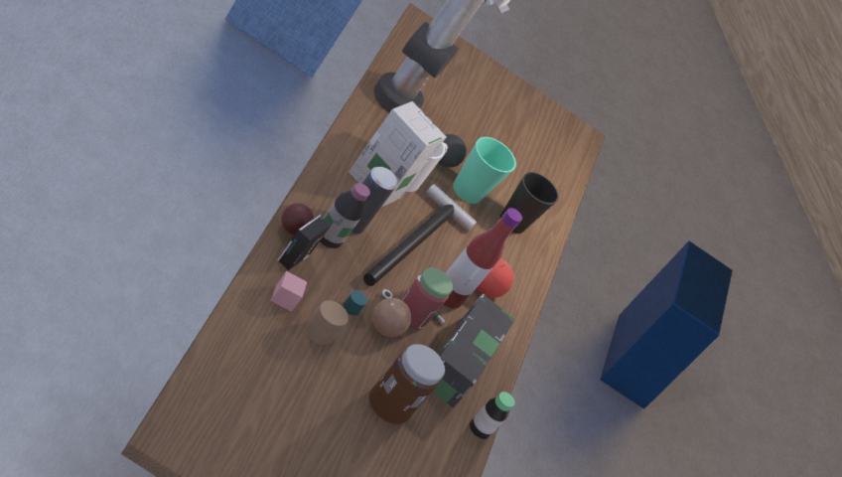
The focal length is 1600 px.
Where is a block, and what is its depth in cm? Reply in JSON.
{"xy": [289, 291], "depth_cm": 265.6}
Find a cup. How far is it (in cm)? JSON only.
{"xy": [531, 199], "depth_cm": 307.4}
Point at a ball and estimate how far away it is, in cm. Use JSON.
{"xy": [296, 217], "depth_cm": 277.3}
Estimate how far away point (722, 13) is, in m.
6.06
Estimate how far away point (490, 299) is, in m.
2.85
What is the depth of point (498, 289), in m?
2.93
